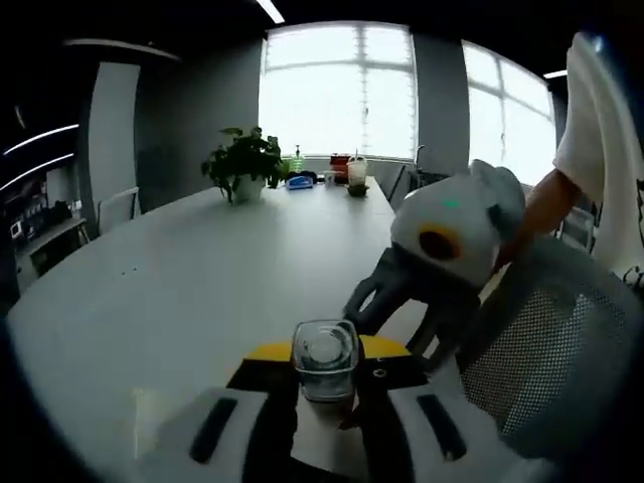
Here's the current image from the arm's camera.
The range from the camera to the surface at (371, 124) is 204.4 cm.
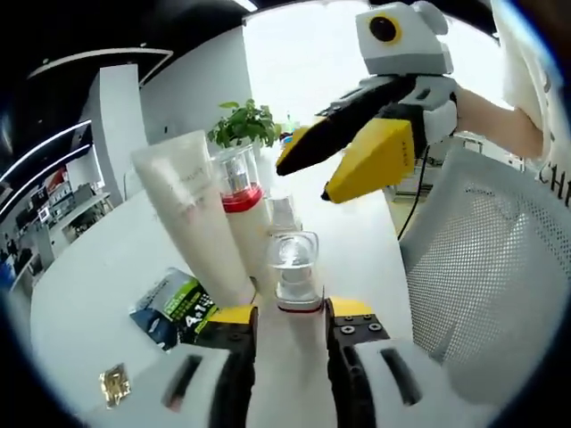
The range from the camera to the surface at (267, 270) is 18.5 cm.
